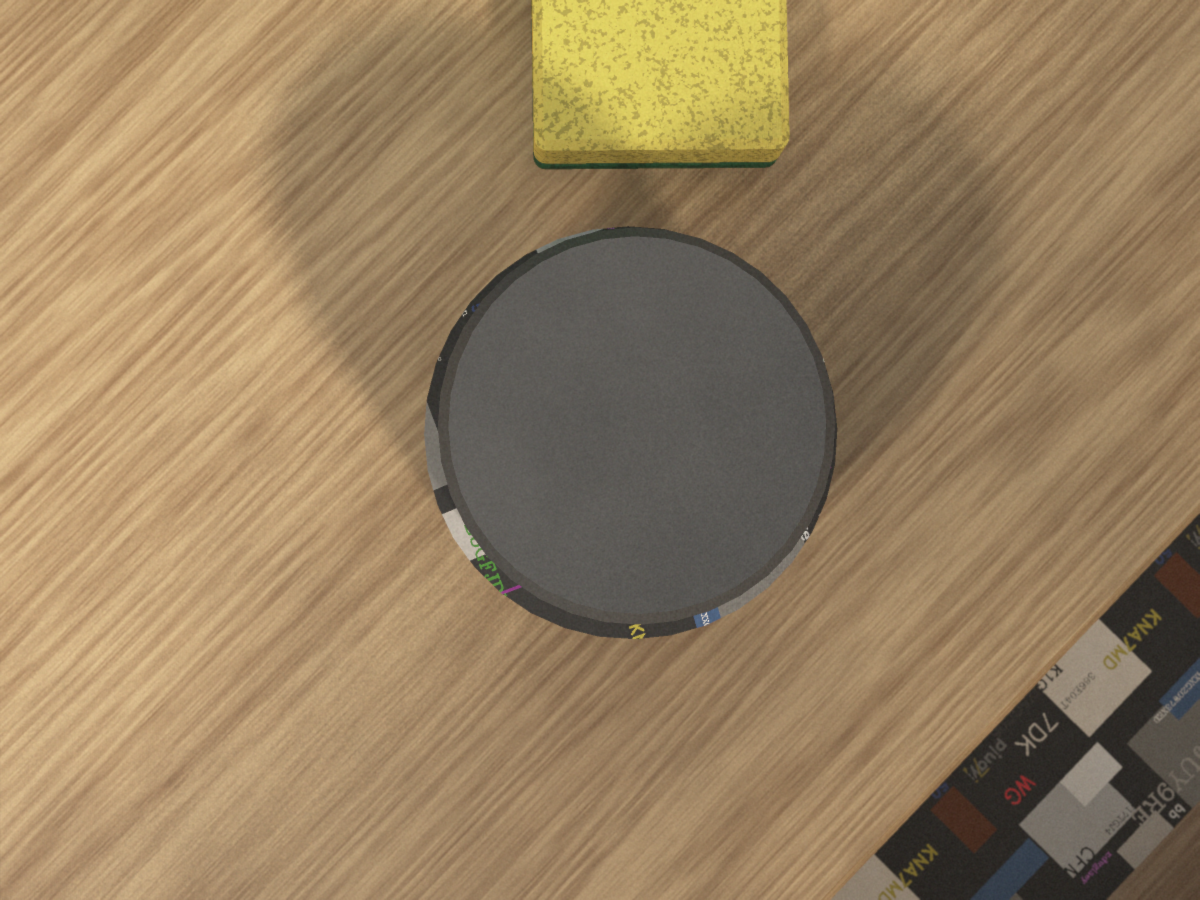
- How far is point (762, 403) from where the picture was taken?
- 0.39 m
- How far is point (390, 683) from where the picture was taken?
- 0.48 m
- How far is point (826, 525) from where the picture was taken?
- 0.49 m
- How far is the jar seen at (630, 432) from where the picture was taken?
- 0.39 m
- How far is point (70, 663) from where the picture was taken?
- 0.48 m
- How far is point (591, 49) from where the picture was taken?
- 0.47 m
